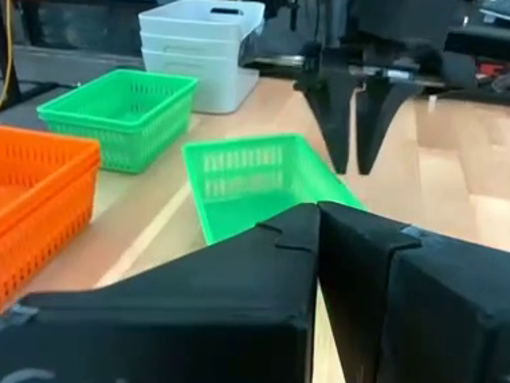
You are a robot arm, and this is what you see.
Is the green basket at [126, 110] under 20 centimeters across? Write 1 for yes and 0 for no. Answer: 1
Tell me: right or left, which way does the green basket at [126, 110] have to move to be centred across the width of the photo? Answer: right
